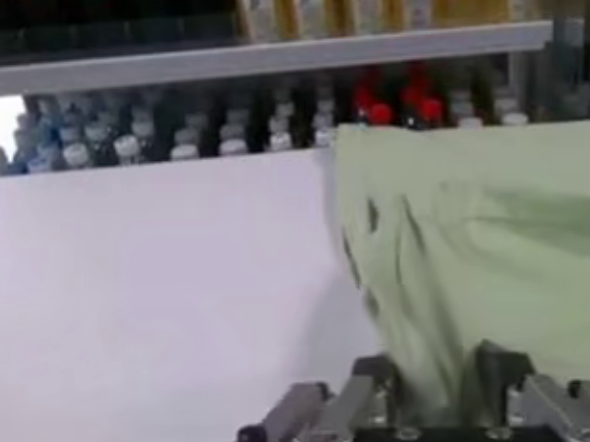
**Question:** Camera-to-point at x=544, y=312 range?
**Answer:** 260 mm

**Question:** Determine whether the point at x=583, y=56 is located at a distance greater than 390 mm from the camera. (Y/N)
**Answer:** Y

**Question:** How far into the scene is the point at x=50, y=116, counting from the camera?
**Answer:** 1221 mm

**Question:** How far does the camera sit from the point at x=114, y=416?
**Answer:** 240 mm

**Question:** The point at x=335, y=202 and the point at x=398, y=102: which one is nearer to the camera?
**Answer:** the point at x=335, y=202

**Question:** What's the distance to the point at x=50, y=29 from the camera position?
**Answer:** 915 mm

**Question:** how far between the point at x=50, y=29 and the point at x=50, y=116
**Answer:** 331 mm

